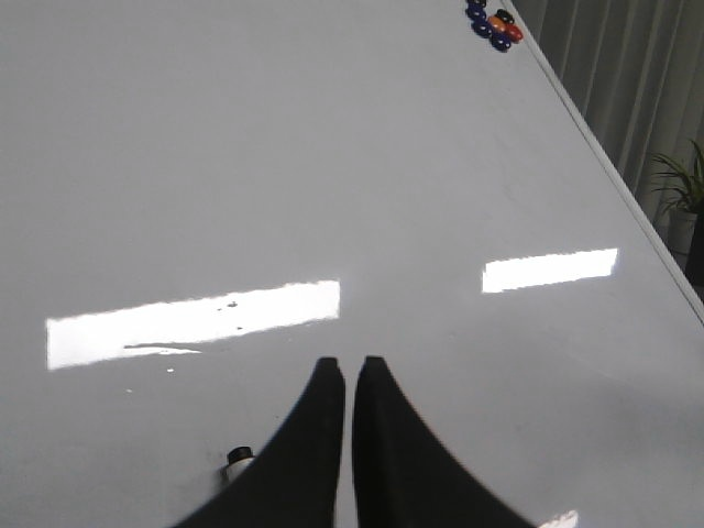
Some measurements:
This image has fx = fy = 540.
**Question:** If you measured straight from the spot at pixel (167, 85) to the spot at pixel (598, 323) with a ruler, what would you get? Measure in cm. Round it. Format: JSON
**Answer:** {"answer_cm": 42}

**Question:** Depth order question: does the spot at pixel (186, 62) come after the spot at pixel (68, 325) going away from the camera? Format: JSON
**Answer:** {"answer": true}

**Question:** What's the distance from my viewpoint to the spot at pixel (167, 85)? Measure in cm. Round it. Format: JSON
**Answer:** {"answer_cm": 41}

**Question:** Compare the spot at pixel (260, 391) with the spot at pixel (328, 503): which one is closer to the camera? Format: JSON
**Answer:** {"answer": "spot at pixel (328, 503)"}

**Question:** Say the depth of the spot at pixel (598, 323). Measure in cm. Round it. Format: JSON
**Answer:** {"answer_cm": 49}

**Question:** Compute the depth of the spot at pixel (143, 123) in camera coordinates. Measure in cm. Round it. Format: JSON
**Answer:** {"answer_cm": 38}

